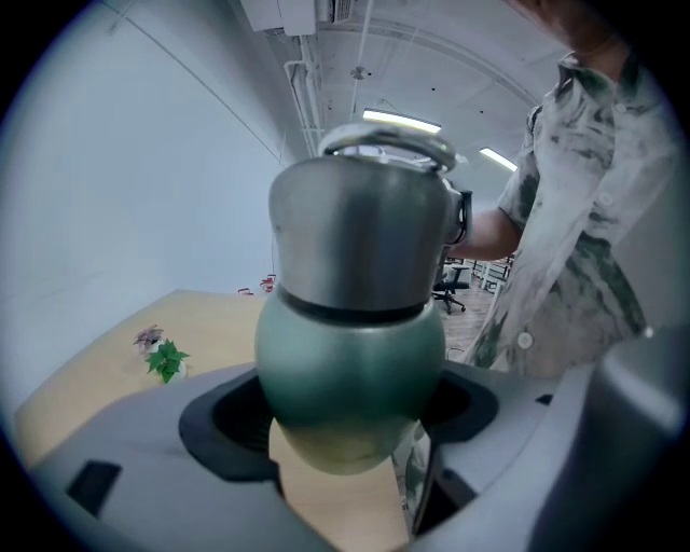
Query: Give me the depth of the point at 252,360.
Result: roughly 38.5cm
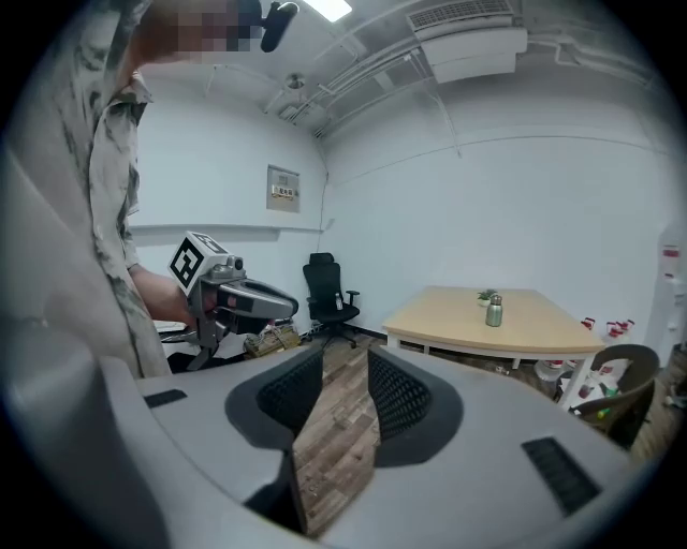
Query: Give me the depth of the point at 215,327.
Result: roughly 16.9cm
